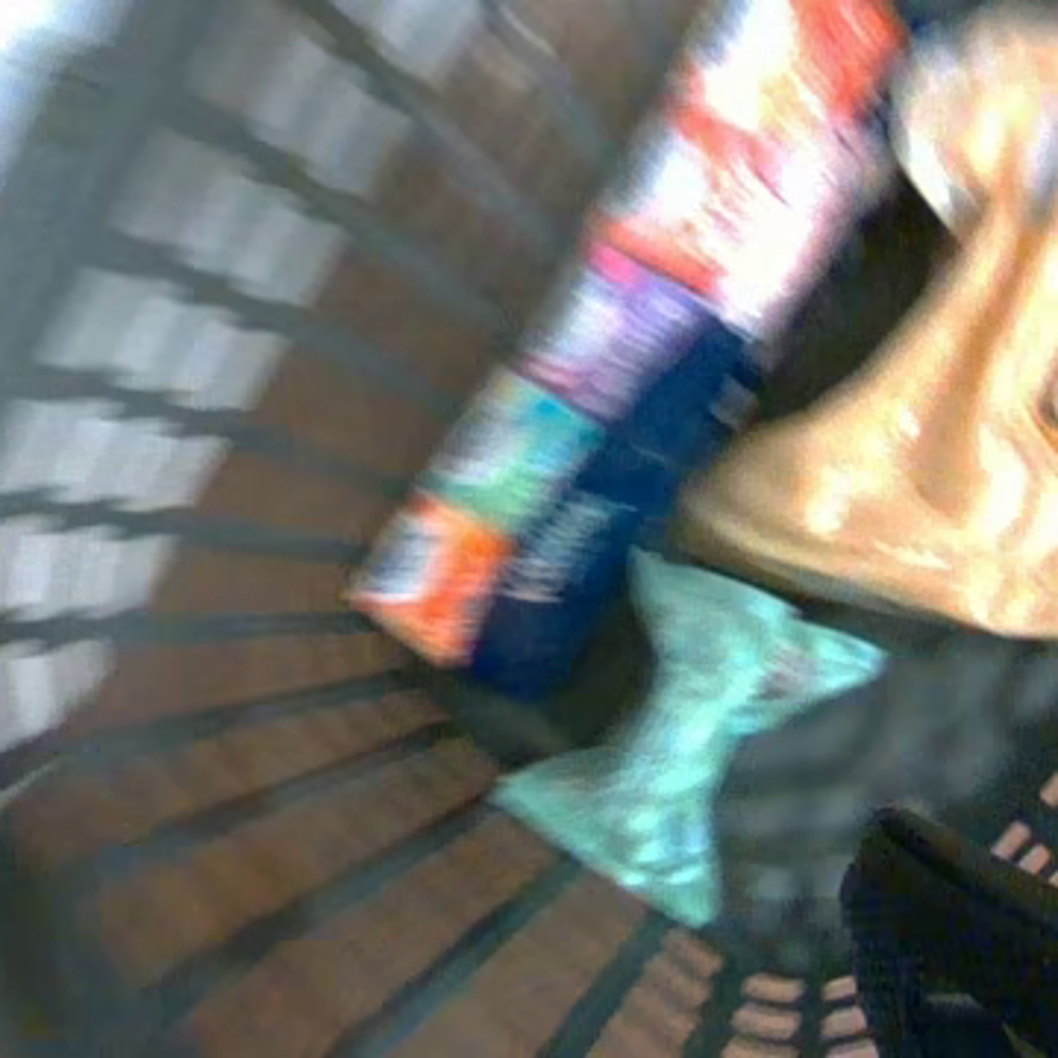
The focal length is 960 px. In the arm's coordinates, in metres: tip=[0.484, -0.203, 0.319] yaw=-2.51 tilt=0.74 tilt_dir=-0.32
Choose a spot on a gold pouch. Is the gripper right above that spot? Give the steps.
Gold pouch: at (971, 468)
Going straight down, the gripper lands at: (760, 714)
Gap right in the picture ≈ 0.069 m
Gap up in the picture ≈ 0.079 m
Picture right, in the arm's axes = (cos(yaw), sin(yaw)) = (cos(-2.51), sin(-2.51)) = (-0.807, -0.590)
Picture up, in the arm's axes = (-sin(yaw), cos(yaw)) = (0.590, -0.807)
Move = gap right × picture right + gap up × picture up = 0.069 × (-0.807, -0.590) + 0.079 × (0.590, -0.807) = (-0.009, -0.104) m
New position = tip + move = (0.484, -0.203) + (-0.009, -0.104) = (0.475, -0.307) m
Length of the move = √((-0.009)² + (-0.104)²) = 0.104 m
Lined up (within 0.02 m)? 0.104 ≥ 0.02, so no
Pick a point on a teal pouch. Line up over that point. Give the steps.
Teal pouch: at (692, 733)
Going straight down, the gripper lands at: (760, 714)
Gap right in the picture ≈ -0.023 m
Gap up in the picture ≈ -0.007 m
Picture right, in the arm's axes = (cos(yaw), sin(yaw)) = (cos(-2.51), sin(-2.51)) = (-0.807, -0.590)
Picture up, in the arm's axes = (-sin(yaw), cos(yaw)) = (0.590, -0.807)
Move = gap right × picture right + gap up × picture up = -0.023 × (-0.807, -0.590) + (-0.007) × (0.590, -0.807) = (0.014, 0.019) m
New position = tip + move = (0.484, -0.203) + (0.014, 0.019) = (0.498, -0.184) m
Length of the move = √(0.014² + 0.019²) = 0.024 m
Already lined up (within 0.02 m)? 0.024 ≥ 0.02, so no
